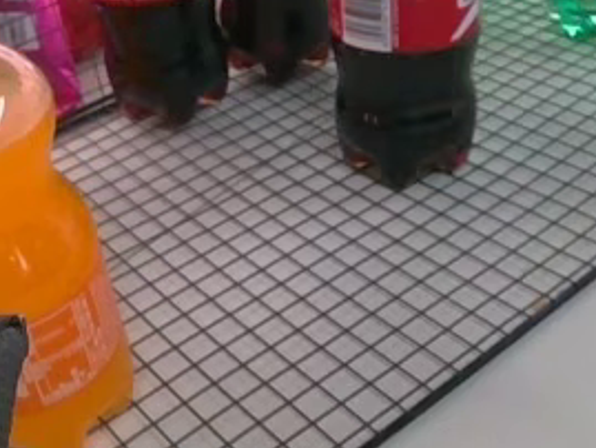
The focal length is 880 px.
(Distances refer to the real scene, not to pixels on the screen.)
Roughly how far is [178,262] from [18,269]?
12.3cm

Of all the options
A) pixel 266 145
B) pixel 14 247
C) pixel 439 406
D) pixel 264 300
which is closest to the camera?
pixel 14 247

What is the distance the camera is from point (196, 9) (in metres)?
0.404

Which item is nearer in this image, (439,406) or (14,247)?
(14,247)

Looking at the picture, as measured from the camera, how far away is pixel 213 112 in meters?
0.445

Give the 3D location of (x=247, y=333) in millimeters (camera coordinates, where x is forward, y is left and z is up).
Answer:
(316, 19, -40)

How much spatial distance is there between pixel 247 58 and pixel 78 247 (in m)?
0.232

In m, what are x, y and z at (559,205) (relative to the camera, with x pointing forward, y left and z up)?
(0.363, -0.106, 0.007)

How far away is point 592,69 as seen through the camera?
1.480 feet

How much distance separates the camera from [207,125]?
1.429 feet

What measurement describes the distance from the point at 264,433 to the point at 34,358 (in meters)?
0.080

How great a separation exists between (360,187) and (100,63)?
0.170 m

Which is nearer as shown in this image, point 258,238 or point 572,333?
point 572,333

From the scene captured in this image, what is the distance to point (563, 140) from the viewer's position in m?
0.401

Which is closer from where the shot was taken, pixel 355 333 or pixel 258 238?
pixel 355 333

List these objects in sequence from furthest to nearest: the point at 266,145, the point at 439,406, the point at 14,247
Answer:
the point at 266,145, the point at 439,406, the point at 14,247

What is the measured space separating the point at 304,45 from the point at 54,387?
260mm

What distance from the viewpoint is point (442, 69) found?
348 mm

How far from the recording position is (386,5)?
331mm

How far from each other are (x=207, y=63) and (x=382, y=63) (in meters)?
0.110

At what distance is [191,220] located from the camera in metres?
0.376

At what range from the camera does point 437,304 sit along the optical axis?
0.321 meters

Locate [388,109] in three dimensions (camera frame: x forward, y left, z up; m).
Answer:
(0.358, -0.036, 0.046)
